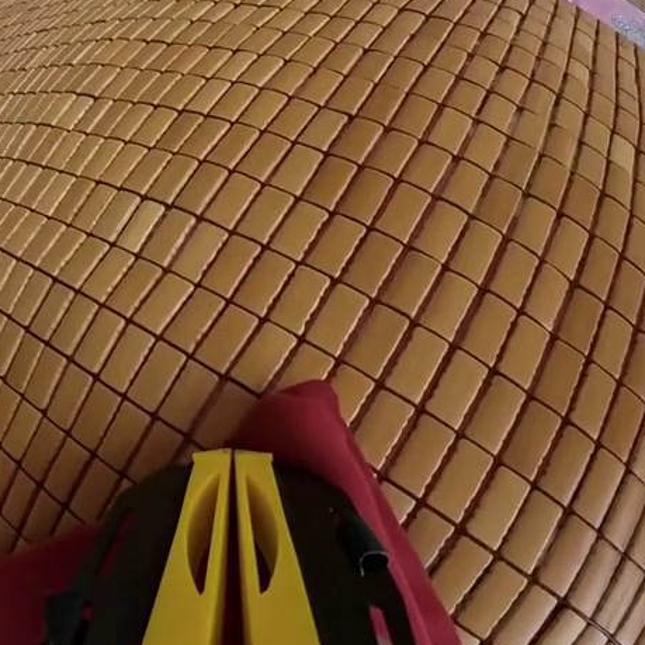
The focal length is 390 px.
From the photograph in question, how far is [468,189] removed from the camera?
237 mm

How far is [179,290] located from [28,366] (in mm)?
114

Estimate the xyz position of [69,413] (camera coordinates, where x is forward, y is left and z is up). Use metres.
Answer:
(0.196, 0.149, -0.046)

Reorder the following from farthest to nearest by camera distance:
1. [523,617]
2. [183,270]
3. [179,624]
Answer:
[183,270], [523,617], [179,624]

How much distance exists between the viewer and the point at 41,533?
0.170 metres

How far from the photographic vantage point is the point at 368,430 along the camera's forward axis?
18.9 cm

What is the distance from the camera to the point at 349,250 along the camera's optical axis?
0.225m

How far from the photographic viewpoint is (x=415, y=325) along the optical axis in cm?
20.8

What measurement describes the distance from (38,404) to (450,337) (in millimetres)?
244

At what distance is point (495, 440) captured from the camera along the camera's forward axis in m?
0.184

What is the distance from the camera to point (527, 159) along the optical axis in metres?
0.244

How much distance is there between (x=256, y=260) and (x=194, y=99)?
155 mm

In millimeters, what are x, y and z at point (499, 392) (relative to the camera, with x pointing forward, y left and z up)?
(193, -91, -30)

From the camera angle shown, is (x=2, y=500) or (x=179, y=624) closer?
(x=179, y=624)

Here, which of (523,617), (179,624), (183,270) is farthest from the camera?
(183,270)

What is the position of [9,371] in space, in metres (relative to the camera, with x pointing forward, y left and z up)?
(0.208, 0.206, -0.019)

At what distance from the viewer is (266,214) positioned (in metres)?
0.236

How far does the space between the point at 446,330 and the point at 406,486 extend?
82 mm

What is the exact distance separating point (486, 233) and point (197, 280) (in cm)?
16.7

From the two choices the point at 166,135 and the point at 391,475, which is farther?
the point at 166,135

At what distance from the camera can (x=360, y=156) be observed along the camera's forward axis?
24.8 centimetres

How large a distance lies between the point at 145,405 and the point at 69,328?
78 mm
